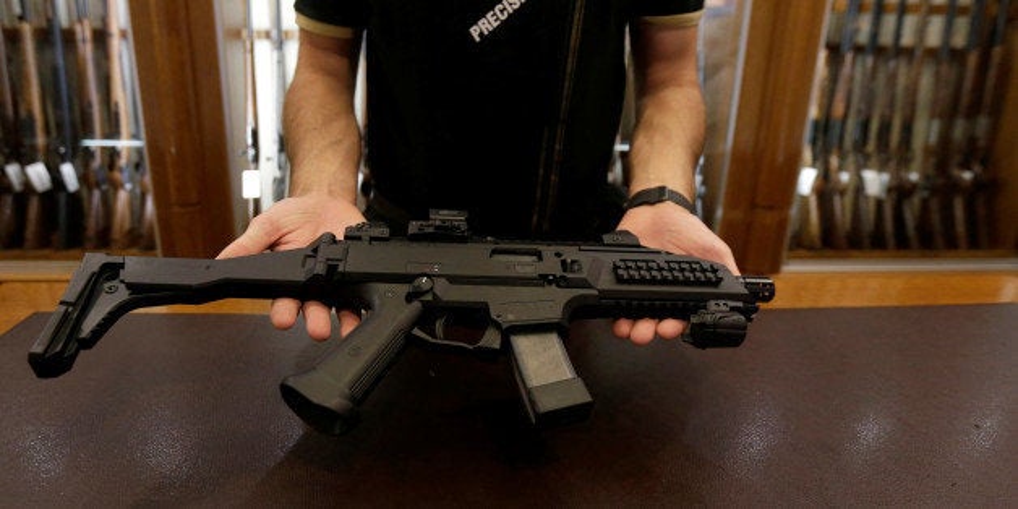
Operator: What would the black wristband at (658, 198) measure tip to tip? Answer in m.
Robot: 0.070 meters or so.
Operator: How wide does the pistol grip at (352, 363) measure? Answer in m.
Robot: 0.043 meters or so.
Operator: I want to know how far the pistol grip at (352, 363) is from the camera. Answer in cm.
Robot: It's about 64.7 centimeters away.
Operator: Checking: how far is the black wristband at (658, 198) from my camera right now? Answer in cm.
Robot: 93.7 centimeters, roughly.
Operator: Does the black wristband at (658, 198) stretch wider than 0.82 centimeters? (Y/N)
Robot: Y
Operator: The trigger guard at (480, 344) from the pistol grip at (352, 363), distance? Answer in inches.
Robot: Roughly 4.6 inches in a straight line.
